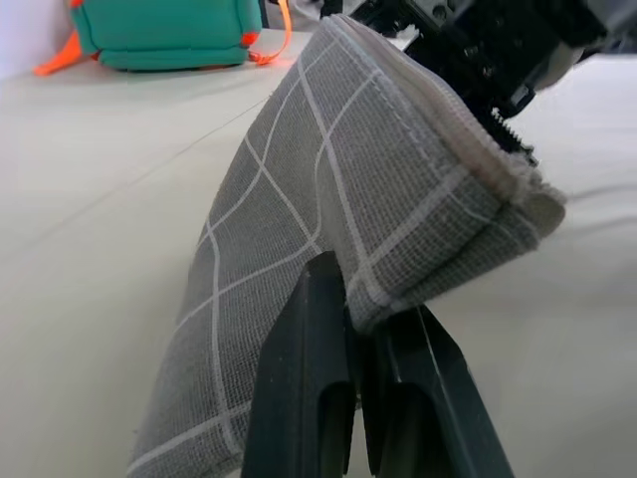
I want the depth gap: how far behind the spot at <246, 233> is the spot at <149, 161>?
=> by 22.7 centimeters
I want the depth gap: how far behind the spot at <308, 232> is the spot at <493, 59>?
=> by 5.5 centimeters
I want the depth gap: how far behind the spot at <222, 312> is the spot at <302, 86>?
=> by 2.5 centimeters
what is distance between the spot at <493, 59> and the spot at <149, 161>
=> I'd say 30.3 centimeters.
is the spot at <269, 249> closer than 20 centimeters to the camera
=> Yes.
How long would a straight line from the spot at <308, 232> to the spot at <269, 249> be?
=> Roughly 1.7 centimeters.
